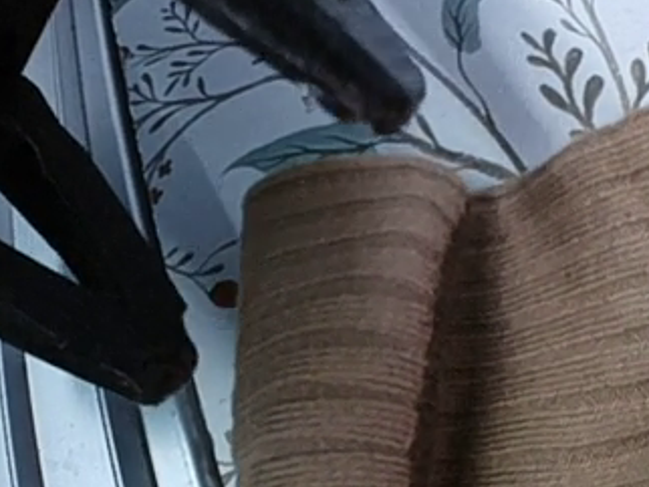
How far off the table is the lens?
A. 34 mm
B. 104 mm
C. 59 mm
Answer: B
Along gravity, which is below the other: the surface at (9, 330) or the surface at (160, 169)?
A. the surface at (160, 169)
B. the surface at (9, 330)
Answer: A
